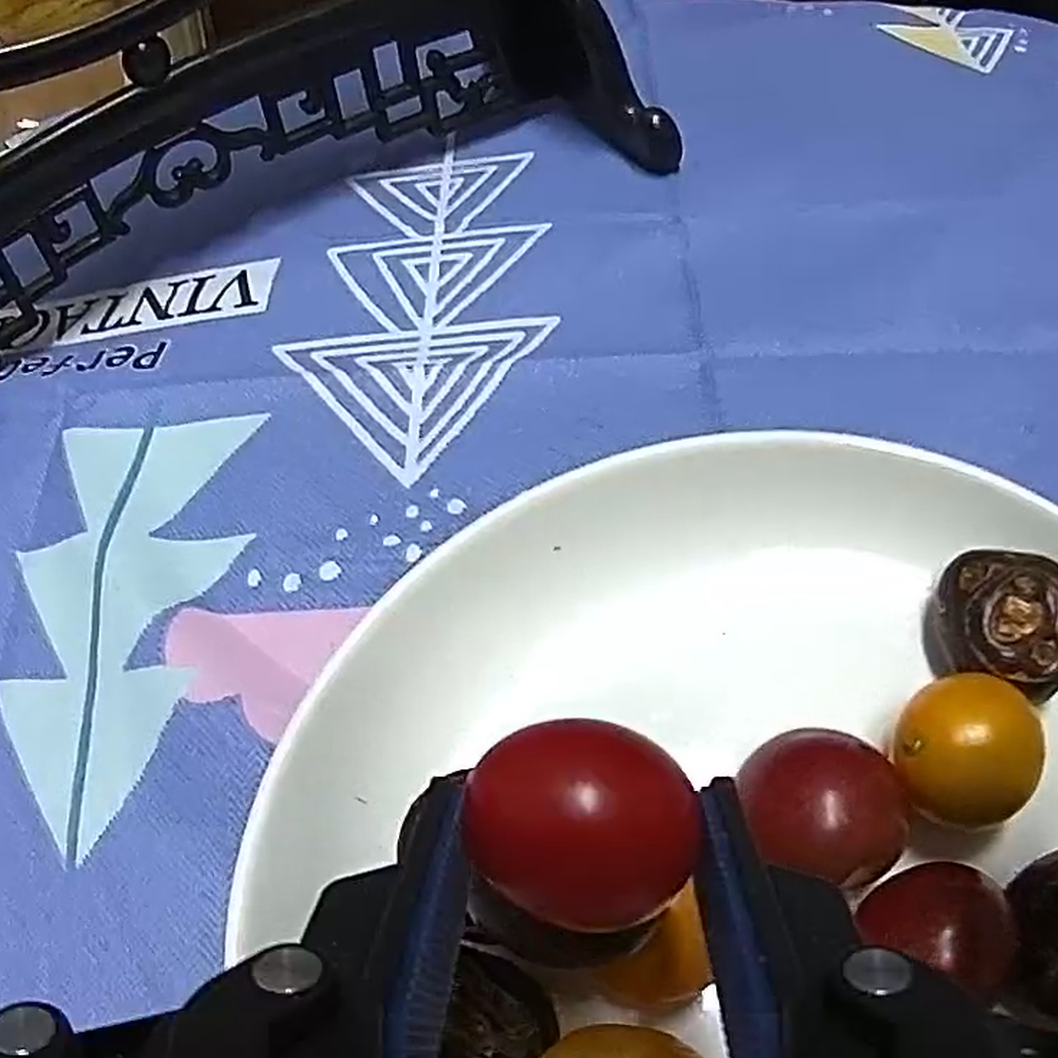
Between the red tomato and the white plate, the one more in the foreground is the red tomato.
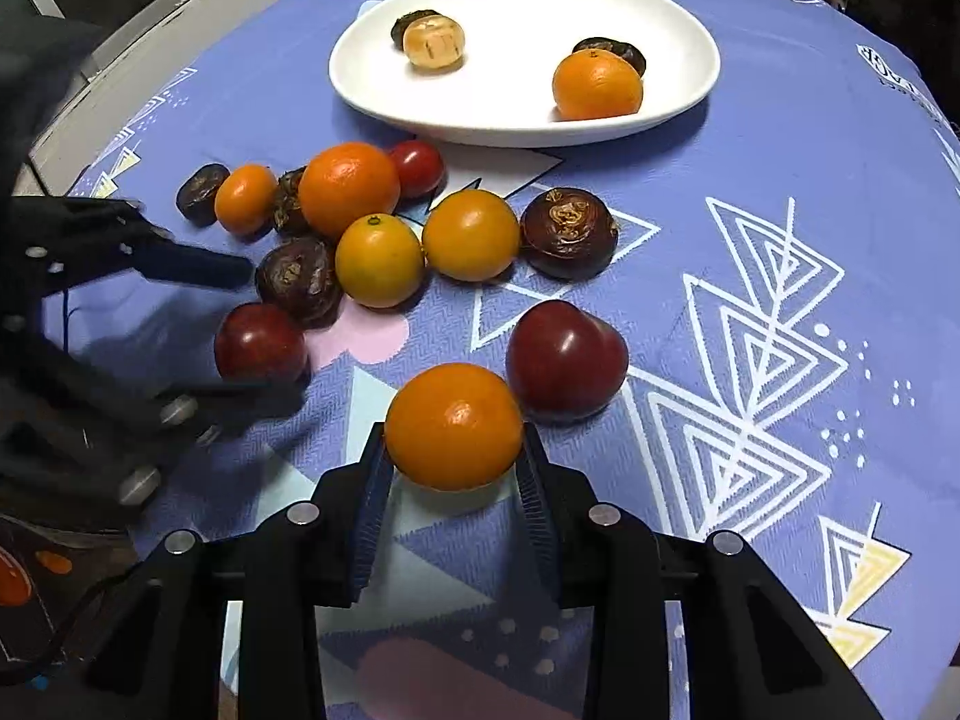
Between the white plate and the small orange, the one more in the foreground is the small orange.
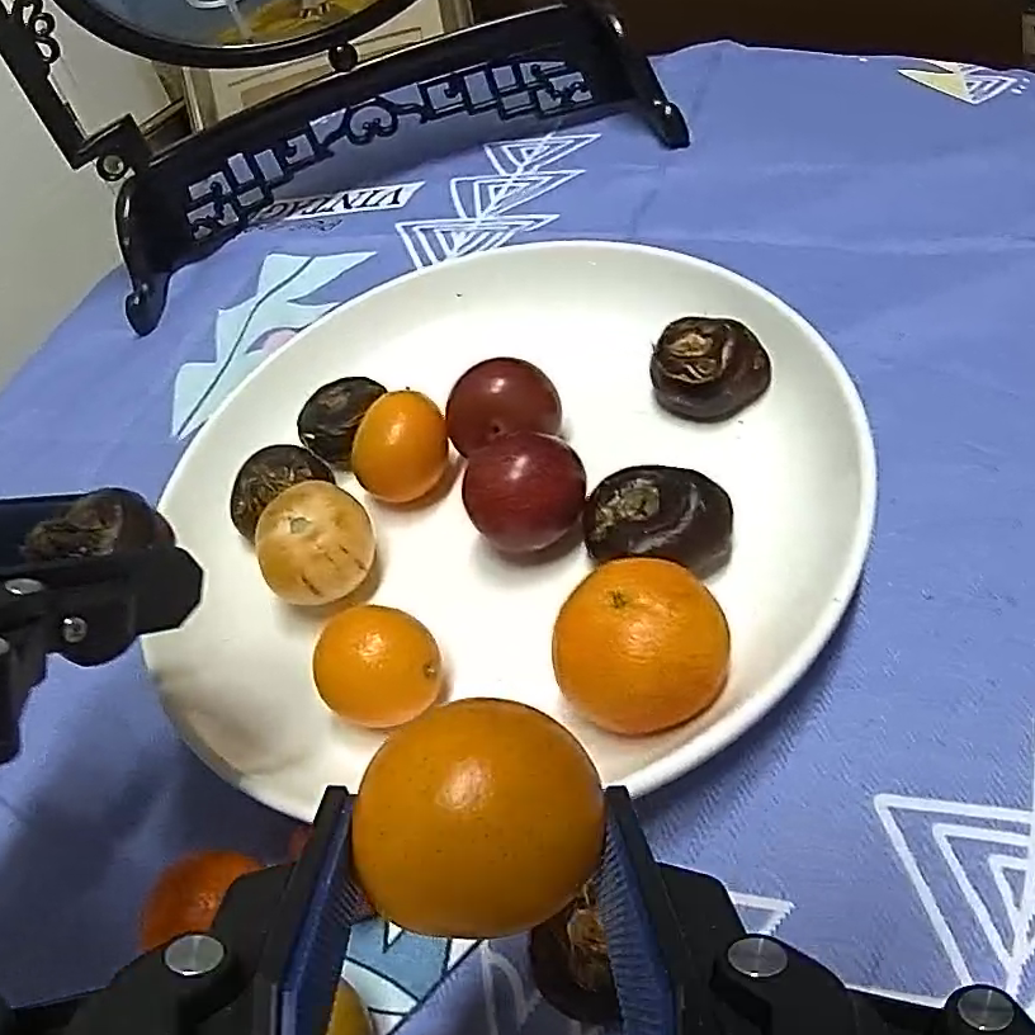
Between the white plate and the orange, the one more in the foreground is the orange.
